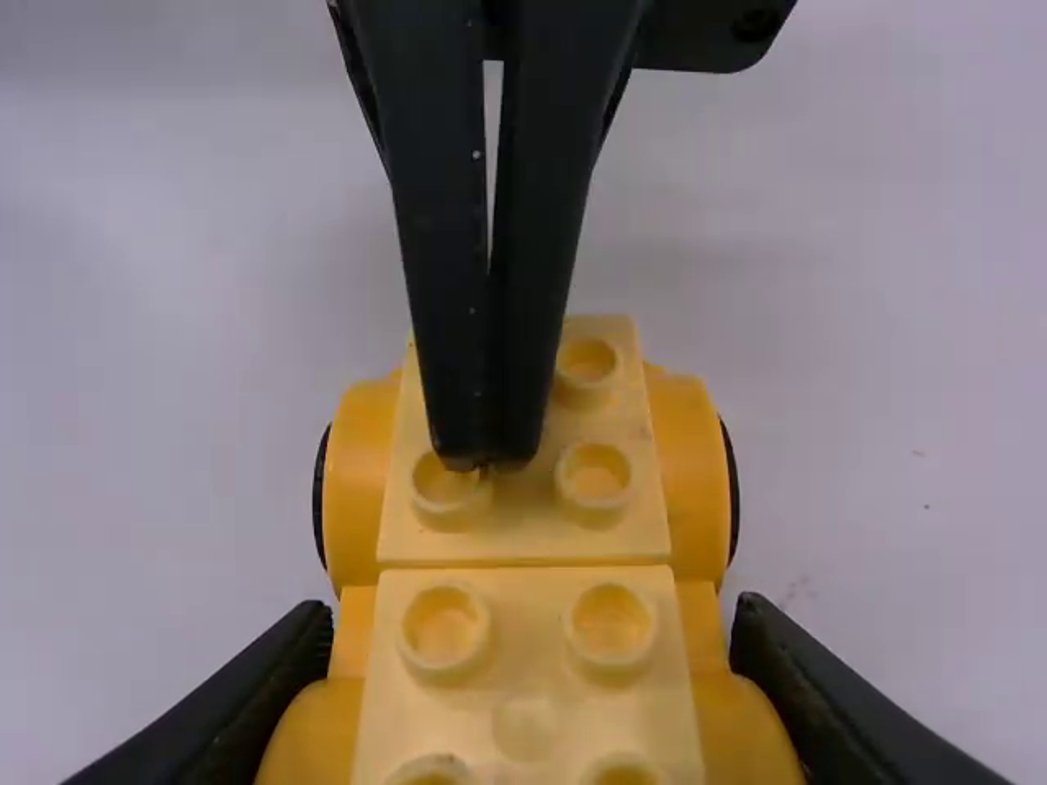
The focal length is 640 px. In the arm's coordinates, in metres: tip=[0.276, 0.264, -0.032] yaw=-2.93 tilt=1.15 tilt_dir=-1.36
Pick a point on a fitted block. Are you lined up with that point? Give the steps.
Fitted block: at (521, 674)
Where the gripper would land if it went straight down: (530, 635)
Gap right in the image ~ 0.000 m
Gap up in the image ~ -0.014 m
Image right, in the arm's axes = (cos(yaw), sin(yaw)) = (cos(-2.93), sin(-2.93)) = (-0.978, -0.210)
Image up, in the arm's axes = (-sin(yaw), cos(yaw)) = (0.210, -0.978)
Move = gap right * image right + gap up * image up = 0.000 * (-0.978, -0.210) + (-0.014) * (0.210, -0.978) = (-0.003, 0.014) m
Goal = tip + move = (0.276, 0.264) + (-0.003, 0.014) = (0.273, 0.278) m
Length of the move = sqrt((-0.003)**2 + 0.014**2) = 0.014 m
Lined up (within 0.02 m)? 0.014 < 0.02, so yes
